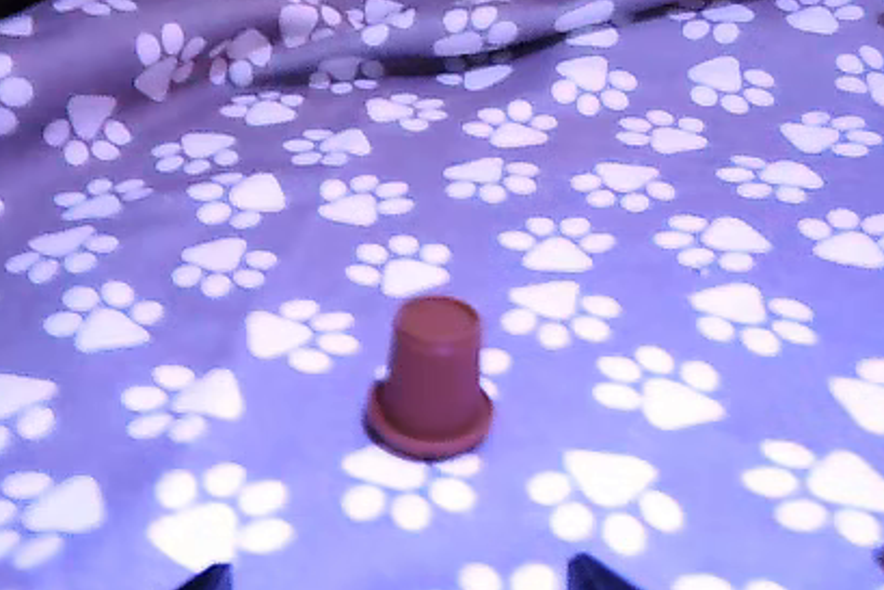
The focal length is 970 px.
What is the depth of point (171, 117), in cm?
38.2
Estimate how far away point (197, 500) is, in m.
0.223
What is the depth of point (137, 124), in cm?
37.5
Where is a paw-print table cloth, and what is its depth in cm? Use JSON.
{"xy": [31, 355], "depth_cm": 26.8}
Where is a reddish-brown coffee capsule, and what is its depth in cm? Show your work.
Position in the image: (429, 409)
Opposite edges: (415, 457), (464, 305)
Apparent size = sqrt((464 - 415)^2 + (457 - 305)^2) = 160 px
Actual size ≈ 3.8 cm
Depth = focal length * actual size / apparent size = 970 * 3.8 / 160 = 23.0 cm
